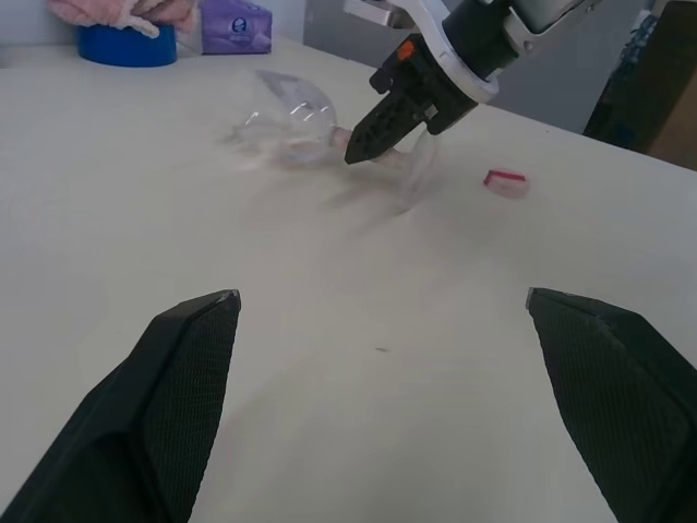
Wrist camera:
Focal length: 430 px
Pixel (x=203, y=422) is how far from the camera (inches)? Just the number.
3.1
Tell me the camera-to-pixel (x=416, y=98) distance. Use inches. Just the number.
11.6
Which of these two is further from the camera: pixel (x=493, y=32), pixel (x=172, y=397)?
pixel (x=493, y=32)
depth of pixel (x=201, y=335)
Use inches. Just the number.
3.1
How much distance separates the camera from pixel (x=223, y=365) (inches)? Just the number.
3.6
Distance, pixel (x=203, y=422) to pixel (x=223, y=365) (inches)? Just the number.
0.6
